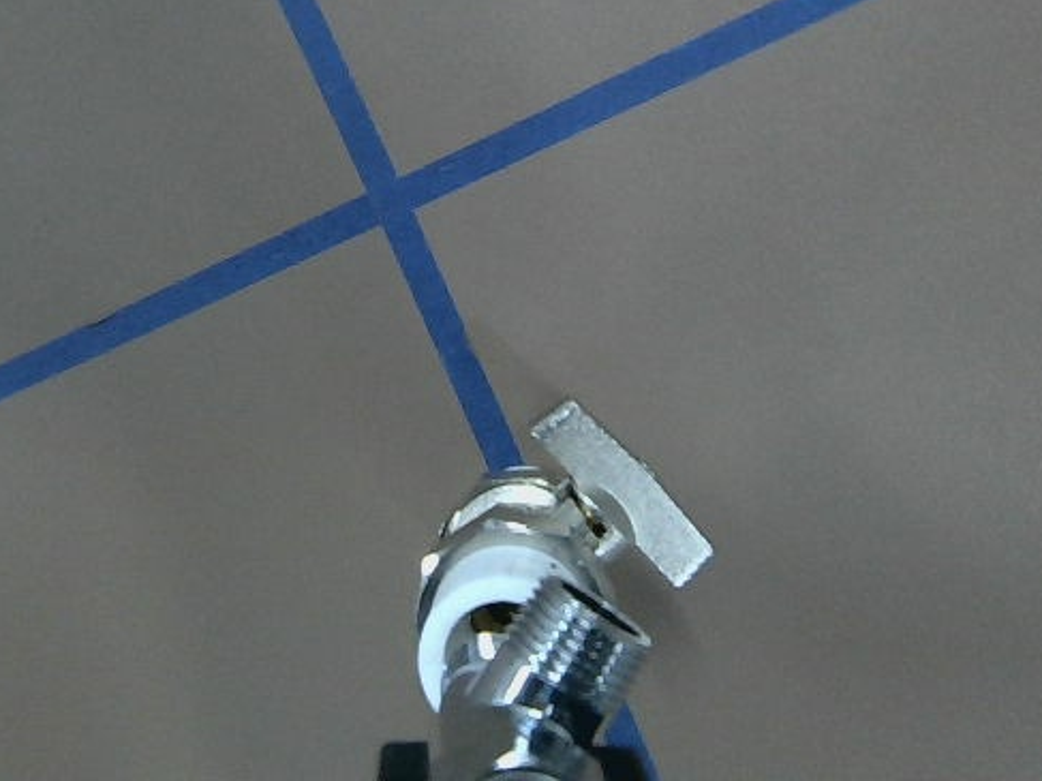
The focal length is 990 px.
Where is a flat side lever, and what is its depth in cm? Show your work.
Position in the image: (630, 493)
Edges: (548, 415), (701, 567)
Span in the image = sqrt((701 - 548)^2 + (567 - 415)^2) = 216 px
Actual span ≈ 4.8 cm
Depth = focal length * actual span / span in the image = 990 * 4.8 / 216 = 22.0 cm
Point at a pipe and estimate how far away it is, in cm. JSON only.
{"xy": [563, 675], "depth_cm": 15.0}
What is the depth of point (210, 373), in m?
0.29
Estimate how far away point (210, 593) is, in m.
0.29
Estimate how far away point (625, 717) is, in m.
0.28
